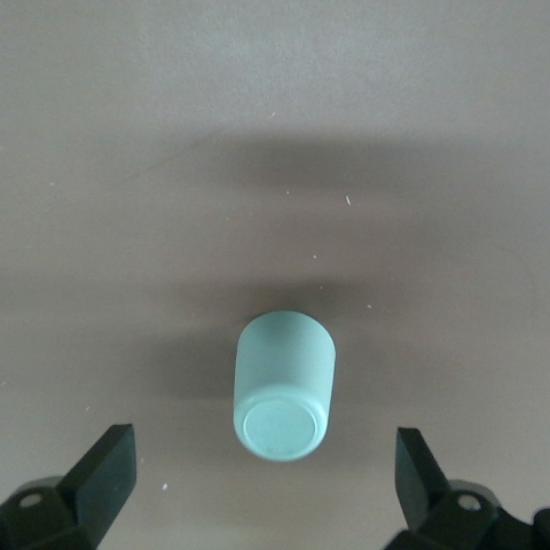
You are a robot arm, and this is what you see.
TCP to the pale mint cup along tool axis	10 cm
